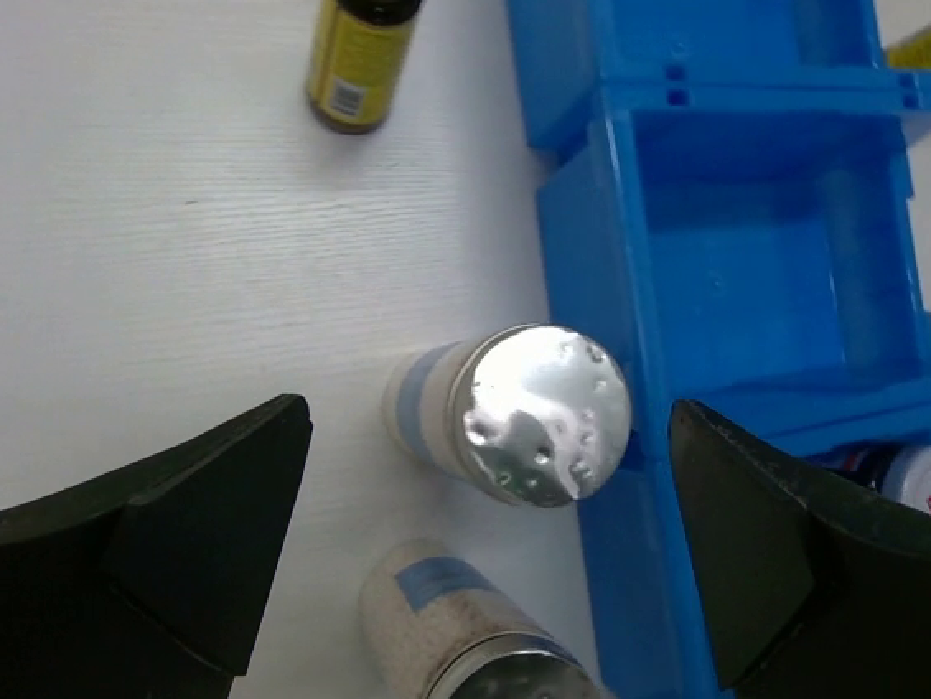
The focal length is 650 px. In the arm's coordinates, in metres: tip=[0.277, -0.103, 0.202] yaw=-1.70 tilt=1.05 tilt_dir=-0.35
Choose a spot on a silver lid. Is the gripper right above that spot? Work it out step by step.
Silver lid: at (514, 680)
Going straight down, the gripper lands at: (368, 418)
Gap right in the picture ~ 0.024 m
Gap up in the picture ~ -0.079 m
Picture right, in the arm's axes = (cos(yaw), sin(yaw)) = (cos(-1.70), sin(-1.70)) = (-0.129, -0.992)
Picture up, in the arm's axes = (-sin(yaw), cos(yaw)) = (0.992, -0.129)
Move = gap right * picture right + gap up * picture up = 0.024 * (-0.129, -0.992) + (-0.079) * (0.992, -0.129) = (-0.081, -0.014) m
Goal = tip + move = (0.277, -0.103) + (-0.081, -0.014) = (0.196, -0.117) m
Length of the move = sqrt((-0.081)**2 + (-0.014)**2) = 0.082 m
Lined up (within 0.02 m)? 0.082 >= 0.02, so no
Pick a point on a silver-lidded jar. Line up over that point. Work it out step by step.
Silver-lidded jar: at (518, 411)
Going straight down, the gripper lands at: (368, 418)
Gap right in the picture ~ 0.024 m
Gap up in the picture ~ 0.000 m
Picture right, in the arm's axes = (cos(yaw), sin(yaw)) = (cos(-1.70), sin(-1.70)) = (-0.129, -0.992)
Picture up, in the arm's axes = (-sin(yaw), cos(yaw)) = (0.992, -0.129)
Move = gap right * picture right + gap up * picture up = 0.024 * (-0.129, -0.992) + 0.000 * (0.992, -0.129) = (-0.003, -0.024) m
Goal = tip + move = (0.277, -0.103) + (-0.003, -0.024) = (0.274, -0.127) m
Length of the move = sqrt((-0.003)**2 + (-0.024)**2) = 0.024 m
Lined up before moving (within 0.02 m)? 0.024 >= 0.02, so no
